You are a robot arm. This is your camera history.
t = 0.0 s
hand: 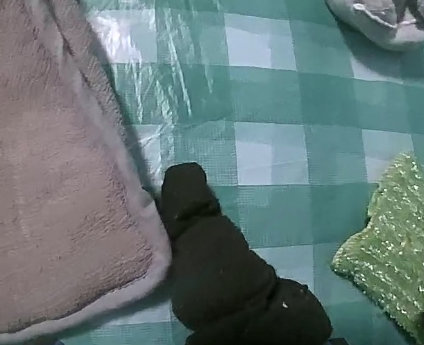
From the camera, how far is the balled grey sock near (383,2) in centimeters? 15.0 cm.
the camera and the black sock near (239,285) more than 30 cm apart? Nope.
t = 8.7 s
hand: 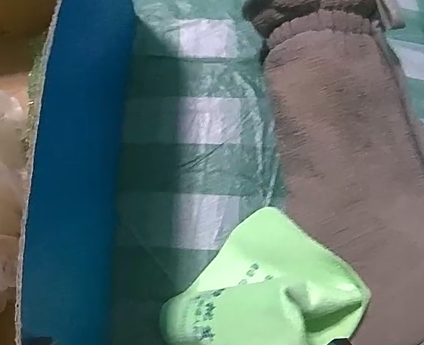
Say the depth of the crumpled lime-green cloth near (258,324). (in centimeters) 14.5 cm.
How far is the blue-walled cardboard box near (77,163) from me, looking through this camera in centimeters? 15.2 cm.
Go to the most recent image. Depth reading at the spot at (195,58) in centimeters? 24.0 cm.
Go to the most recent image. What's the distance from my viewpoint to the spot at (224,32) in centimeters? 24.5 cm.
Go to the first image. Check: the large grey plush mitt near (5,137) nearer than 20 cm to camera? Yep.
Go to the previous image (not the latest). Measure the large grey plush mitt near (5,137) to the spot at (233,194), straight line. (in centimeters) 8.7 cm.
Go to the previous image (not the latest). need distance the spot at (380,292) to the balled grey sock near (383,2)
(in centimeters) 12.8 cm.
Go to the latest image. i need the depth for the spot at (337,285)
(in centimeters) 16.2 cm.
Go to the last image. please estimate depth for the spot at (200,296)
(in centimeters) 17.5 cm.
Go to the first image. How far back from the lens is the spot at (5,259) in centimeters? 11.7 cm.
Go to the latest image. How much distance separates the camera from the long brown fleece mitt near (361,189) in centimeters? 17.8 cm.
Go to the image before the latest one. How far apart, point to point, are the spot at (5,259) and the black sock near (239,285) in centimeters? 7.9 cm.
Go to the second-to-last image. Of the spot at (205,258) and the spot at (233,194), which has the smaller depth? The spot at (205,258).
